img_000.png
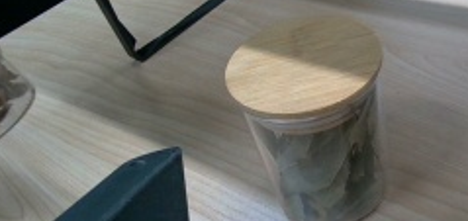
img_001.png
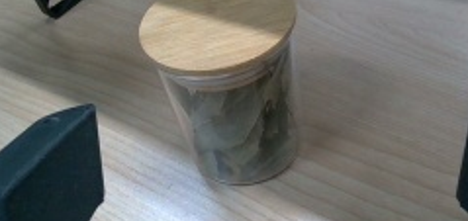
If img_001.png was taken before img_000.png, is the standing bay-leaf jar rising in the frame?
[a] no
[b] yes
[a] no
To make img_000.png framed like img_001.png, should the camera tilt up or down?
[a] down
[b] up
[a] down
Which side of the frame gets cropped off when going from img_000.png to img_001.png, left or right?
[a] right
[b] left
[b] left
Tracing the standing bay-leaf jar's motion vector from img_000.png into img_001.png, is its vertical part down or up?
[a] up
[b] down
[a] up
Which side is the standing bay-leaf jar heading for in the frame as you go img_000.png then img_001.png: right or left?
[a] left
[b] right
[a] left
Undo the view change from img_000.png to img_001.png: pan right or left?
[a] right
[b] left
[b] left
